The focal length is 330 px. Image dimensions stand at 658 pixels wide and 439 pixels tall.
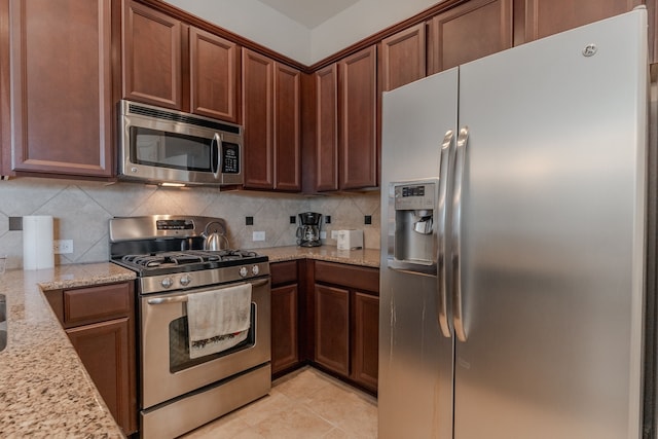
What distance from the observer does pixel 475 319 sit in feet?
4.08

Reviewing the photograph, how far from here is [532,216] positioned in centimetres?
113

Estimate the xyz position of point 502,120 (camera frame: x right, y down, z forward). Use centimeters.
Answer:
(63, -36, 119)

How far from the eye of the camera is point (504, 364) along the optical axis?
1.18m

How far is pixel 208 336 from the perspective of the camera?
5.97 feet

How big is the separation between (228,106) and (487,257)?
77.6 inches

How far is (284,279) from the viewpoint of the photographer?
2.36 m

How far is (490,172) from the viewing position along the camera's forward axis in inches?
47.8

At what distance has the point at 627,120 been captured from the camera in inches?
38.2

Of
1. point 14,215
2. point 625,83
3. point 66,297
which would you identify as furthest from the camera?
point 14,215

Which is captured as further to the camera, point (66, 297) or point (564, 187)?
point (66, 297)

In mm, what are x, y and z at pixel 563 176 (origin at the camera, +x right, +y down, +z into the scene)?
(760, -140, 1070)

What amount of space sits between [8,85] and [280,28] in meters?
2.13

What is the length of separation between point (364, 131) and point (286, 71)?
2.88ft

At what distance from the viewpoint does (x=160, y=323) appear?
1705 mm

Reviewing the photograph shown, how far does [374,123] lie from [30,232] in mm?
2130

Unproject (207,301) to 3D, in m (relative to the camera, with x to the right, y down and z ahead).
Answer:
(-0.67, 0.45, 1.81)

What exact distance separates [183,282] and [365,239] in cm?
150

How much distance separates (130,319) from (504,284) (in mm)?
1711

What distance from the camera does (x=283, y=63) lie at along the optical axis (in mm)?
2674

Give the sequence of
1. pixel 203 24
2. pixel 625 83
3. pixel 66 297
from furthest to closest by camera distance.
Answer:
pixel 203 24, pixel 66 297, pixel 625 83

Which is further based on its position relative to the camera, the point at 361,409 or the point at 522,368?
the point at 361,409

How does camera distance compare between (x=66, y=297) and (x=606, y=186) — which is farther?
(x=66, y=297)
